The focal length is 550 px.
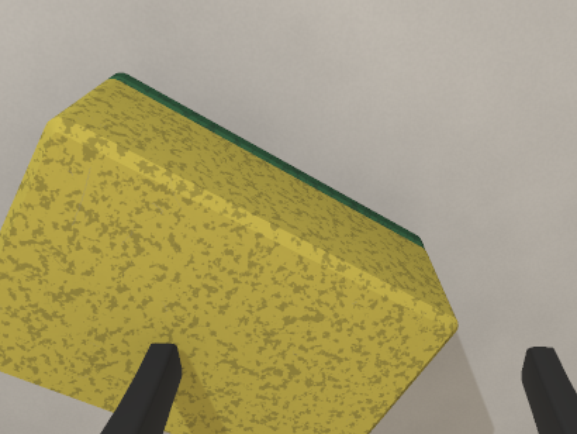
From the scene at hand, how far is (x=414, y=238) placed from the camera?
5.67 inches

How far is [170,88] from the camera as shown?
133mm

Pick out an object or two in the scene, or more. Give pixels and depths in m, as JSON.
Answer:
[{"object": "sponge", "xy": [208, 278], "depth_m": 0.108}]

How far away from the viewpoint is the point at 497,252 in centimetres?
15.1

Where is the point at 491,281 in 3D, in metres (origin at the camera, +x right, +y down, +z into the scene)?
(0.059, 0.019, 0.155)

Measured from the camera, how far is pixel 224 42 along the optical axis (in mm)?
128

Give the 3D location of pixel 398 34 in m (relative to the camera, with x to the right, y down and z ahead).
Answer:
(0.026, -0.042, 0.126)

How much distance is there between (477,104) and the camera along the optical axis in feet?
0.437

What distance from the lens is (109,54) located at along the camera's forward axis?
130 mm

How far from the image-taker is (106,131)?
0.329 ft

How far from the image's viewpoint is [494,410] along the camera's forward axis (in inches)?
6.98
